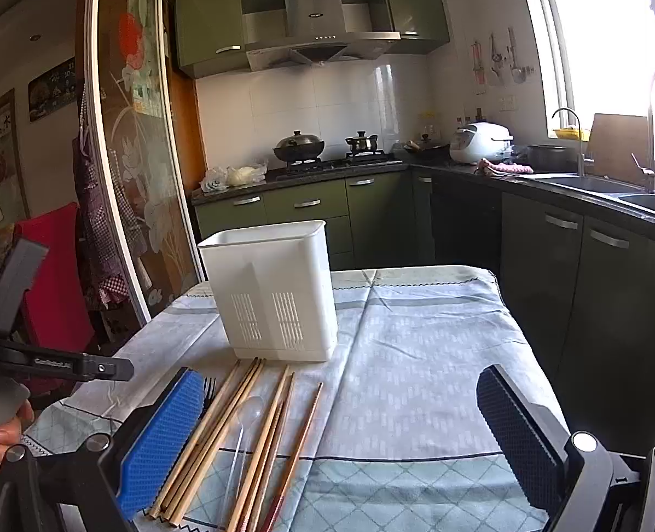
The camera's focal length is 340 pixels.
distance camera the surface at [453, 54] about 72.3 in
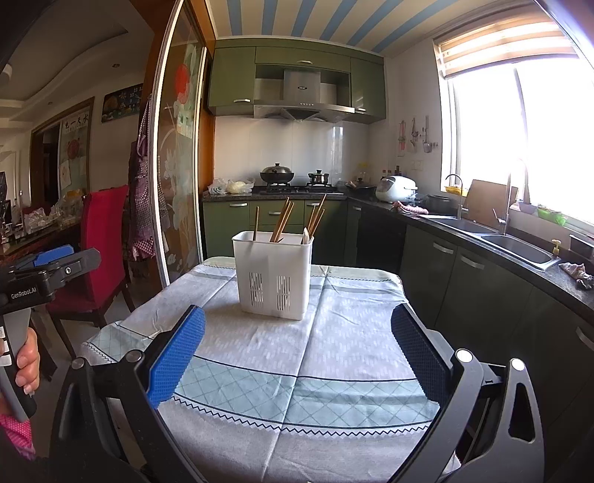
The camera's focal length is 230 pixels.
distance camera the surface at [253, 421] about 8.5 in
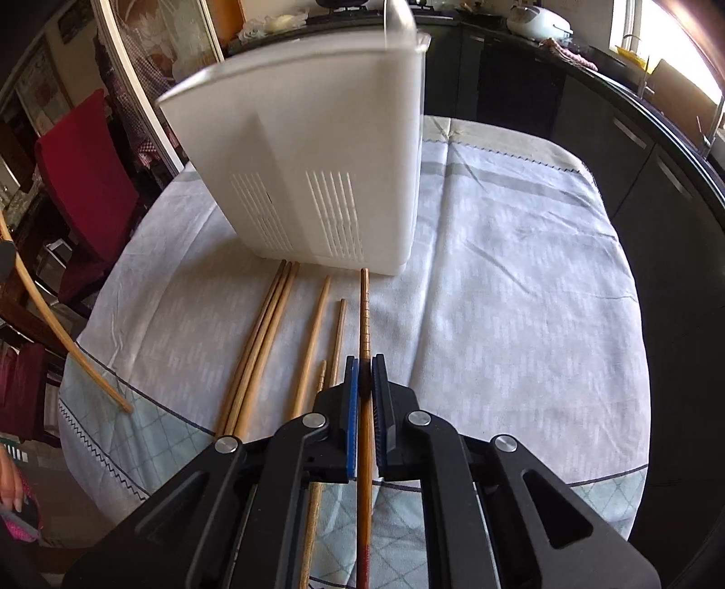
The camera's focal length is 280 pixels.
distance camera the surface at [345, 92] about 3.3 in
